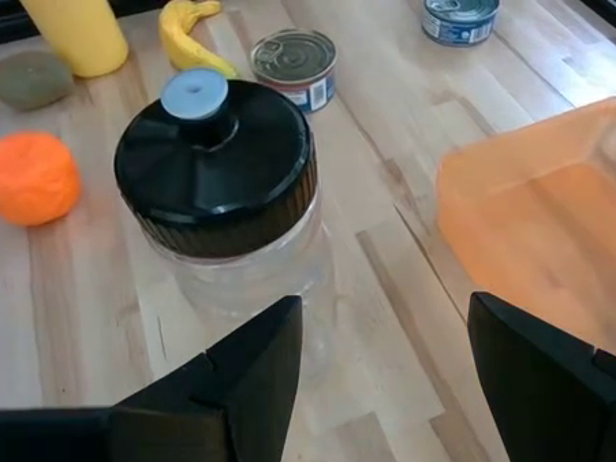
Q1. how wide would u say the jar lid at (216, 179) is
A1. 2.5 inches

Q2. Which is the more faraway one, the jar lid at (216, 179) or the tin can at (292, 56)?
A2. the tin can

